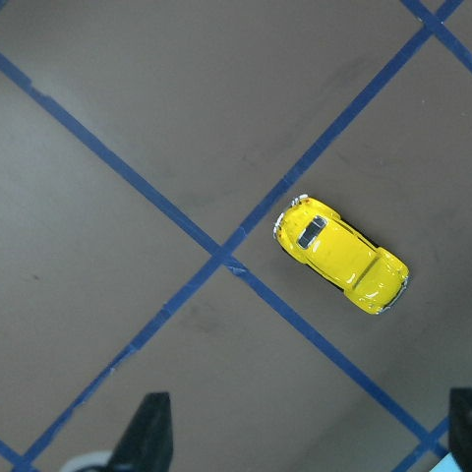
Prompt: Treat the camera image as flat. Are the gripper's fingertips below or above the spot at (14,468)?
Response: above

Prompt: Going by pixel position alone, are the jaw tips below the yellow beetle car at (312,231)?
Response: yes

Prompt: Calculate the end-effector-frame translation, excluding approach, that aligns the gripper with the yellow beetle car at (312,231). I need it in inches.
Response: 0.6 inches right, then 1.8 inches up

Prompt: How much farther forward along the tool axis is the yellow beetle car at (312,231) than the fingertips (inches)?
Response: about 7.0 inches

